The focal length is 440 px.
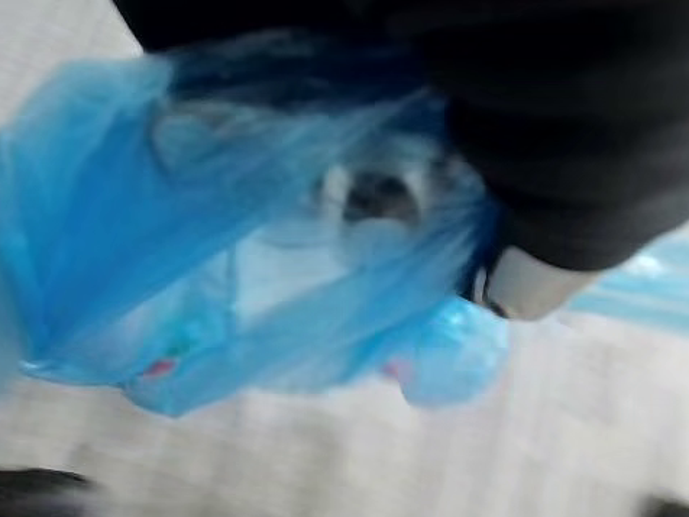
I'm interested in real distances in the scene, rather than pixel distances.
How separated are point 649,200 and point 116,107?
8.8cm

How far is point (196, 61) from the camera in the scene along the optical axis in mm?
76

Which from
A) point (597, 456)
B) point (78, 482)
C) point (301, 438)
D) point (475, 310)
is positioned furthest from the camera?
point (597, 456)

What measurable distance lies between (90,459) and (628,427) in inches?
46.74

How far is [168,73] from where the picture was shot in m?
0.078

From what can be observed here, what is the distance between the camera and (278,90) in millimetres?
78

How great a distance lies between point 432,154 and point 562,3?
0.130 feet

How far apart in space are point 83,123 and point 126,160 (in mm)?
10

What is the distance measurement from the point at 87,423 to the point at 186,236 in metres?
0.557

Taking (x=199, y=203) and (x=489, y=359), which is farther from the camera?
(x=489, y=359)

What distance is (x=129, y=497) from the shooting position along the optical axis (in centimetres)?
53.4

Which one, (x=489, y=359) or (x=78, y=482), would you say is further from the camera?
(x=78, y=482)

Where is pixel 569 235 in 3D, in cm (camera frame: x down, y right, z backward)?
(-0.3, 3.5, -6.8)

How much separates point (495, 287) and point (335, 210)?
0.121 ft

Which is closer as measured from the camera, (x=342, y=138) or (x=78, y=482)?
(x=342, y=138)

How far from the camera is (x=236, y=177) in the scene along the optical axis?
0.275 ft

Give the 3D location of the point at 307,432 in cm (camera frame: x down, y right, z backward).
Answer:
(26.6, -5.5, -65.2)

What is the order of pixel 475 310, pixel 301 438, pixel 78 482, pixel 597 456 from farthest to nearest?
pixel 597 456 → pixel 301 438 → pixel 78 482 → pixel 475 310

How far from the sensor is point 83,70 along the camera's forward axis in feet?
0.288

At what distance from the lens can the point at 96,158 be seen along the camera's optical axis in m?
0.087

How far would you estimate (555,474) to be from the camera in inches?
36.12

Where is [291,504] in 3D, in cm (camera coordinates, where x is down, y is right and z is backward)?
(36.7, -7.8, -62.8)

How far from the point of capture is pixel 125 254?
9.2 cm
